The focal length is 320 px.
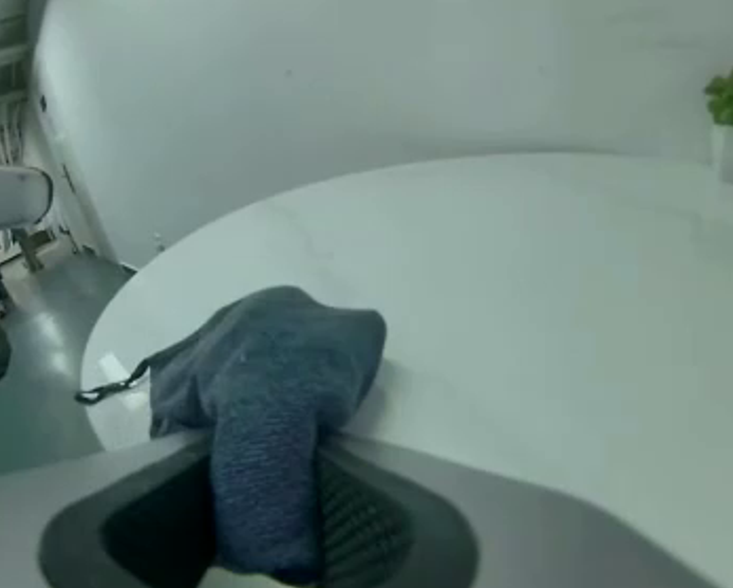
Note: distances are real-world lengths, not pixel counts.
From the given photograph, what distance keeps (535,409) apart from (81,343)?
226.5 cm

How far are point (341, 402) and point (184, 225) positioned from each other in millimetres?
1438

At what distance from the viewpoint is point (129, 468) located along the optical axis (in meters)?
0.06

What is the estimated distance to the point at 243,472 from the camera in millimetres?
76

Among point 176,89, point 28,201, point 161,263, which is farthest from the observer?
point 176,89

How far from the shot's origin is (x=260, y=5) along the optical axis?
1.805 feet

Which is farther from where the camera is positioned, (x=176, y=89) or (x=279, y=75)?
(x=176, y=89)

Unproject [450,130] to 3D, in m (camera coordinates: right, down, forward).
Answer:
(0.165, -0.291, 0.554)

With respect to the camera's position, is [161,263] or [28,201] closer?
[28,201]

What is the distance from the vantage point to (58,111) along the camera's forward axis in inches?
60.68

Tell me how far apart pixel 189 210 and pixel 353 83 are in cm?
93.5

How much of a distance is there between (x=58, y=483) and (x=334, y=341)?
9.2cm

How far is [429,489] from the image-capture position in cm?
6.8

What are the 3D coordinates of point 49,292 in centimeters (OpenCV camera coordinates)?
(-300.8, 4.5, 211.5)

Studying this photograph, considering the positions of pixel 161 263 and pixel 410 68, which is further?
pixel 410 68

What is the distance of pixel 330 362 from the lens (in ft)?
0.35

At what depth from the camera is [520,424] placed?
132mm

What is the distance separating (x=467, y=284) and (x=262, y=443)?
174 mm

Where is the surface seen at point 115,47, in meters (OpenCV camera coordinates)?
(-1.007, -1.077, 0.856)

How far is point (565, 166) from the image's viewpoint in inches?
16.36

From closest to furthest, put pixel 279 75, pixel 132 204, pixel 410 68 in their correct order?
pixel 410 68
pixel 279 75
pixel 132 204

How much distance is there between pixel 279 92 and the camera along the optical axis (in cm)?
66.9

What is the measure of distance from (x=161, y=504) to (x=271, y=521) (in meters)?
0.03
